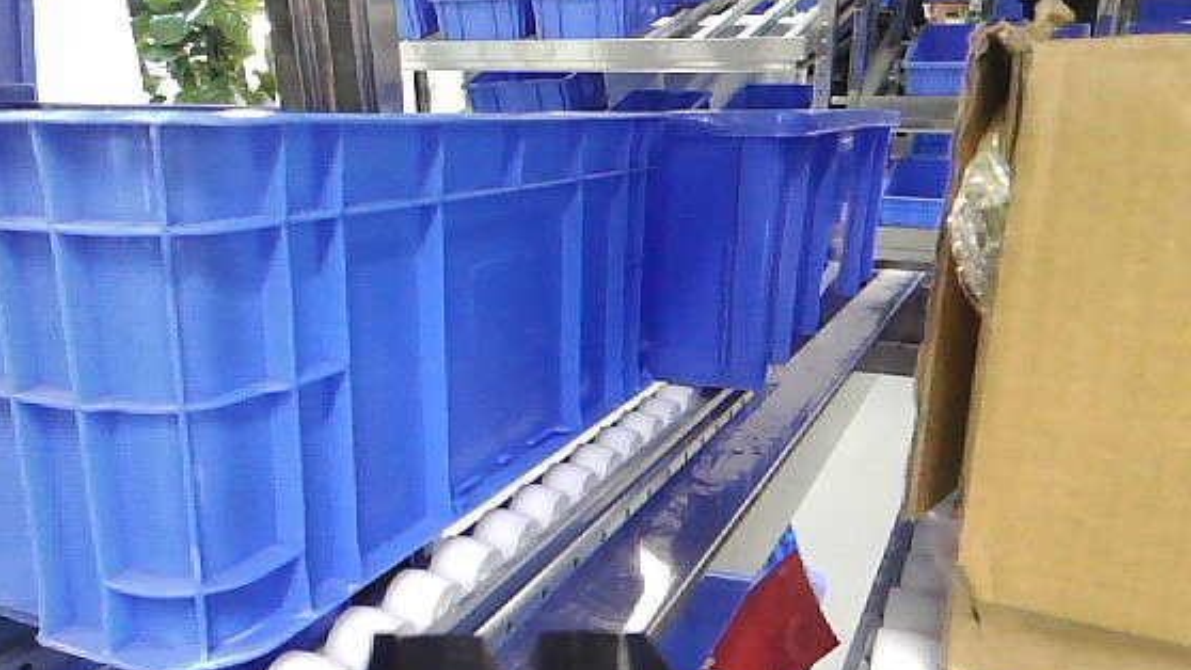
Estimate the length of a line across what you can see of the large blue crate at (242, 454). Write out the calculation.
Actual size ≈ 16.0 cm
Endpoints: (242, 112), (242, 660)
Size in pixels = 660 - 112 = 548 px
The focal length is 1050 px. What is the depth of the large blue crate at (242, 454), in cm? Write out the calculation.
Depth = focal length * actual size / size in pixels = 1050 * 16.0 / 548 = 30.7 cm
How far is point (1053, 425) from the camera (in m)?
0.295
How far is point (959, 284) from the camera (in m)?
0.319
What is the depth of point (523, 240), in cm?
46.8
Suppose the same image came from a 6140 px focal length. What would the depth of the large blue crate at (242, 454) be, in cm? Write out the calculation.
Depth = focal length * actual size / size in pixels = 6140 * 16.0 / 548 = 179.3 cm
